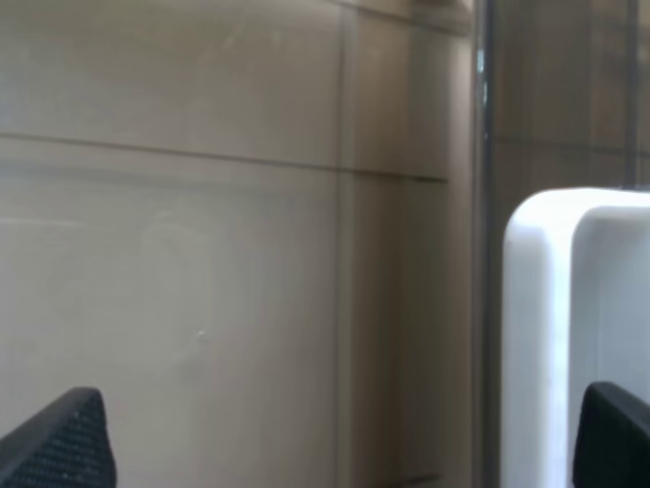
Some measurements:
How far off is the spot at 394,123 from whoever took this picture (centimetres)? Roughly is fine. Close to 28 cm.
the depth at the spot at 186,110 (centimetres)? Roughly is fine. I'd estimate 23 cm.
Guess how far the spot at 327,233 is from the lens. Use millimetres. I'd estimate 263 mm.
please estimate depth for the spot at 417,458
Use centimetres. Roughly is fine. Maybe 29 cm.
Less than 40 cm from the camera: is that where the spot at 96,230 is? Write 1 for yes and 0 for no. 1
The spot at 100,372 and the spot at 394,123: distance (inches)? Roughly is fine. I'd say 6 in.
